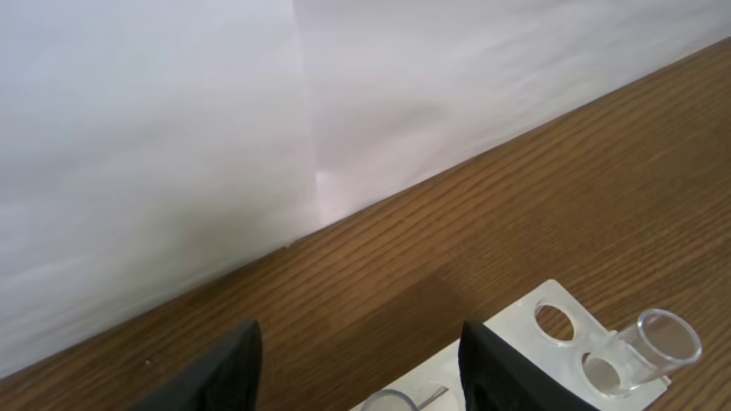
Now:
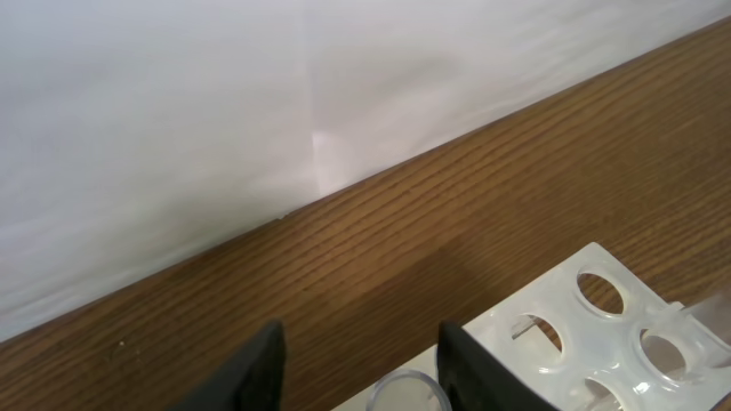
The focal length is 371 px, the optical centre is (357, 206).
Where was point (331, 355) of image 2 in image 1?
[333, 372]
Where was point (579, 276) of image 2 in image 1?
[538, 308]
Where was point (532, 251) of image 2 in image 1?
[514, 276]
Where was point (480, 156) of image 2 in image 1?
[468, 187]
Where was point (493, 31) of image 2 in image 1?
[476, 80]
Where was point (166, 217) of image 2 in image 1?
[187, 249]
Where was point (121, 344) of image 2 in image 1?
[147, 362]
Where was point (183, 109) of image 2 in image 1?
[205, 161]
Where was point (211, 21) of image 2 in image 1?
[232, 92]
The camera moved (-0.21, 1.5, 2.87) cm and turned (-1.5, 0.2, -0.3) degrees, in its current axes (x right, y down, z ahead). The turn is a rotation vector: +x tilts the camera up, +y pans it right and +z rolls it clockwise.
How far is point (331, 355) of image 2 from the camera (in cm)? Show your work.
Same point in image 1: (333, 372)
Lens distortion: small
Without the rotation = (333, 372) rotated by (1.5, -0.2, 0.3) degrees = (331, 360)
Parallax in y = 360 - 355 = 5 px, too small to triangulate
Depth by eye ≈ 20.4 cm
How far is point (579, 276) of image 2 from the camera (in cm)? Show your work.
Same point in image 1: (538, 308)
Lens distortion: small
Without the rotation = (538, 308) rotated by (1.5, -0.2, 0.3) degrees = (535, 298)
Parallax in x = 535 - 579 = -44 px
Pixels from centre = 535 - 357 = 178 px
Depth = (focal length * move right - pixels from centre * move ahead) / parallax = (371 * (-0.21) - 178 * 2.87) / (-44) = (-77.91 - 510.86) / (-44) = -588.77 / (-44) = 13.4 cm
